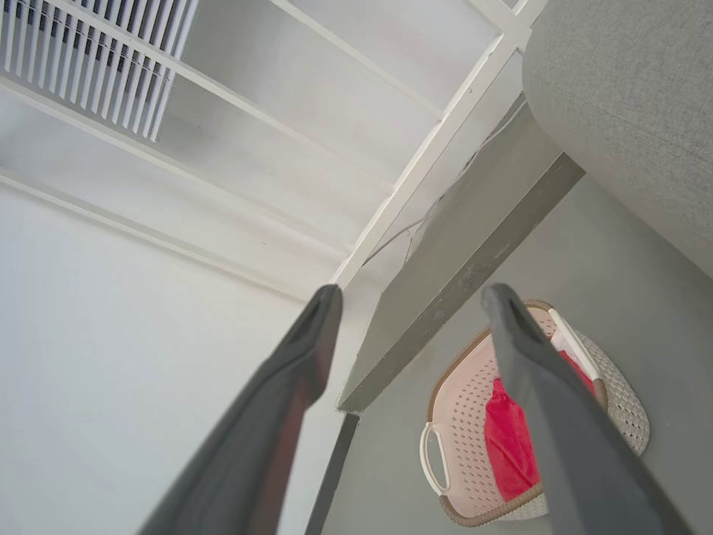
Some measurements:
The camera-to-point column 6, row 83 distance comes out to 71 cm.
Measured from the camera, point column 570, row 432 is 6 cm away.
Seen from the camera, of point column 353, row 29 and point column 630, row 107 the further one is point column 353, row 29.
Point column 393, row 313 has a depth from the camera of 101 cm.
